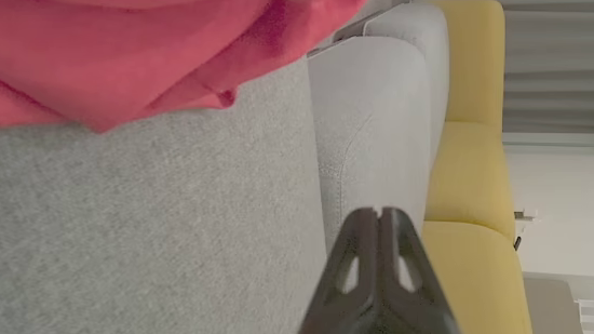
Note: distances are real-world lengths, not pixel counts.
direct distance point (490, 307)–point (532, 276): 76 centimeters
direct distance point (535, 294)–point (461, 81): 138 centimeters
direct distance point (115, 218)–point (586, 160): 334 centimeters
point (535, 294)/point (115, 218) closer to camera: point (115, 218)
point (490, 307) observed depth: 128 centimeters
